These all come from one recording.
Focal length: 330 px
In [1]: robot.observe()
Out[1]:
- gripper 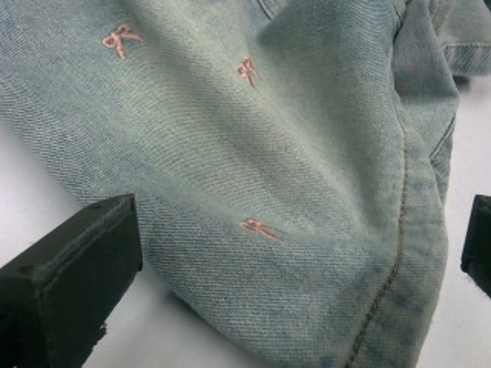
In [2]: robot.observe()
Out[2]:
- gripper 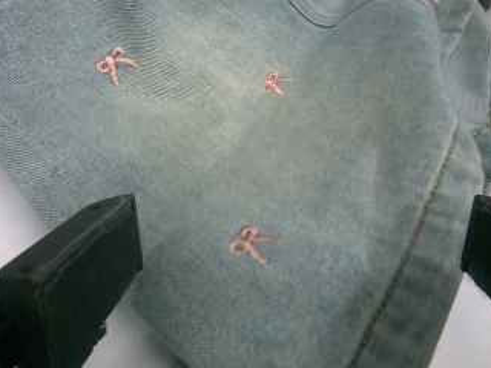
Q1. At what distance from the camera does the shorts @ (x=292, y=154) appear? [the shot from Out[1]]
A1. 12.7 cm

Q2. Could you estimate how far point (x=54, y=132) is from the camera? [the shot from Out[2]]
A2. 14.1 cm

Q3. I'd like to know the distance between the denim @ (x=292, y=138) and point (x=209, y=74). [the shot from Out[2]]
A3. 6.0 cm

